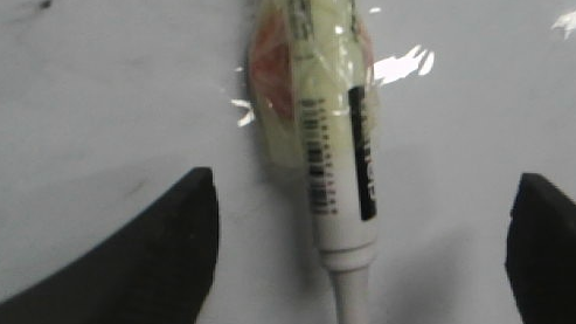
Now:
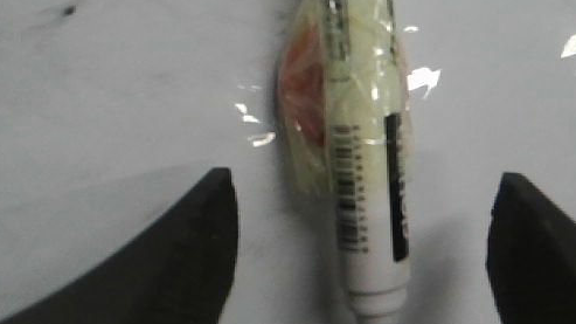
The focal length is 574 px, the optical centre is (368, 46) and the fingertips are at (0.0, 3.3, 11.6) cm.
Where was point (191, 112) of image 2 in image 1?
[166, 95]
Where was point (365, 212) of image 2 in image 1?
[333, 177]
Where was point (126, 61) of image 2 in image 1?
[102, 49]
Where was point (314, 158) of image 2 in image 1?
[285, 131]
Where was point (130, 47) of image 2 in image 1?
[105, 36]
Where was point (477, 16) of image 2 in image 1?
out of view
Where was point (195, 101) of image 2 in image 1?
[170, 84]
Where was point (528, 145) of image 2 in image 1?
[495, 117]
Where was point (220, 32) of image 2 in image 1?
[190, 18]
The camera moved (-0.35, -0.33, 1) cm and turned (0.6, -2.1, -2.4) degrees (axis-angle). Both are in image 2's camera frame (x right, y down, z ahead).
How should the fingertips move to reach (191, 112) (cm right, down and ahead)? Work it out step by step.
Same point in image 1: (166, 95)
Lens distortion: small
Without the rotation = (166, 95) rotated by (-0.6, 2.1, 2.4) degrees = (187, 92)
Shift in y = 92 - 112 = -20 px
Pixels from centre = 92 - 46 = 46 px
Depth = (focal length · move down - pixels from centre · move ahead) / shift = (574 · (-0.33) - 46 · 1) / (-20) = (-189.42 - 46) / (-20) = -235.42 / (-20) = 11.8 cm
Right of the camera = (x - centre x) · depth / focal length = (191 - 368) · 11.8 / 574 = -3.6 cm
Down from the camera = (y - centre y) · depth / focal length = (112 - 46) · 11.8 / 574 = 1.4 cm
Offset = (right, down, depth) - fingertips = (-3.6, 1.4, 11.8) - (0.0, 3.3, 11.6) = (-3.6, -1.9, 0.2) cm
Between the fingers? maybe
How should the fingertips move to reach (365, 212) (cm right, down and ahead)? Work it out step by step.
Same point in image 1: (333, 177)
Lens distortion: small
Without the rotation = (333, 177) rotated by (-0.6, 2.1, 2.4) degrees = (348, 182)
Shift in y = 182 - 212 = -30 px
Pixels from centre = 182 - 46 = 136 px
Depth = (focal length · move down - pixels from centre · move ahead) / shift = (574 · (-0.33) - 136 · 1) / (-30) = (-189.42 - 136) / (-30) = -325.42 / (-30) = 10.8 cm
Right of the camera = (x - centre x) · depth / focal length = (365 - 368) · 10.8 / 574 = -0.1 cm
Down from the camera = (y - centre y) · depth / focal length = (212 - 46) · 10.8 / 574 = 3.1 cm
Offset = (right, down, depth) - fingertips = (-0.1, 3.1, 10.8) - (0.0, 3.3, 11.6) = (-0.1, -0.2, -0.8) cm
Between the fingers? yes
